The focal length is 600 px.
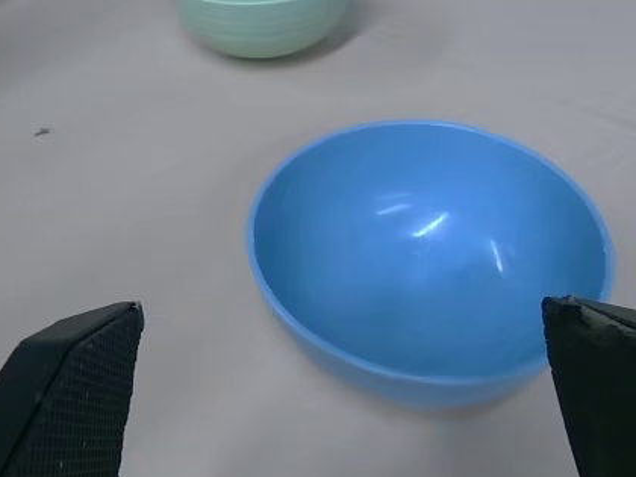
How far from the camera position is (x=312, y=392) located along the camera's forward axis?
0.232 metres

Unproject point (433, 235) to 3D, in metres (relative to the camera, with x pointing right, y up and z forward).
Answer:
(0.053, 0.001, 0.278)

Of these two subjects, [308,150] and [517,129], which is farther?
[517,129]

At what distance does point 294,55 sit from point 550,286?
249 mm

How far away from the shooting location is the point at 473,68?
403mm

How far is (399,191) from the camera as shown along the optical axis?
0.279m

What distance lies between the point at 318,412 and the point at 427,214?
0.108m

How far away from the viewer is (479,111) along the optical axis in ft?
1.210

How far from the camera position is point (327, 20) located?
38.1cm

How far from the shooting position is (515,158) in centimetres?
25.9

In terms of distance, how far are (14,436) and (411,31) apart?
42.7 centimetres

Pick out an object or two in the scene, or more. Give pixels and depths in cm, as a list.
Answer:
- blue bowl (429, 256): 27.1 cm

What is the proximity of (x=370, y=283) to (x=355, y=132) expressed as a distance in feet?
0.220

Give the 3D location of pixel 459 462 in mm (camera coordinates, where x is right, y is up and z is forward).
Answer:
(50, -79, 210)

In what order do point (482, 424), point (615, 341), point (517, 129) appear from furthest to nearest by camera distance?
1. point (517, 129)
2. point (482, 424)
3. point (615, 341)

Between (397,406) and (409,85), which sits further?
(409,85)

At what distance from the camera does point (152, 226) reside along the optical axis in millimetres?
295

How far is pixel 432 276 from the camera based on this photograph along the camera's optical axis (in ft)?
0.865
